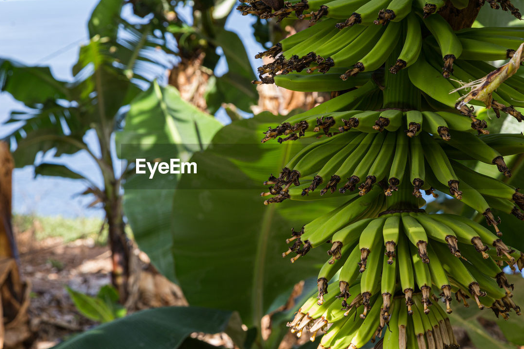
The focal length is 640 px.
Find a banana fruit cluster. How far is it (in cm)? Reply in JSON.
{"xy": [399, 280], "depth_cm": 85.0}
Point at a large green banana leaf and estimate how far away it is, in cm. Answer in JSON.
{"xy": [134, 344], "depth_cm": 161.3}
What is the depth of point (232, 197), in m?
1.600
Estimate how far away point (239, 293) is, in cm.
180.5
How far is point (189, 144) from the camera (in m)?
2.133
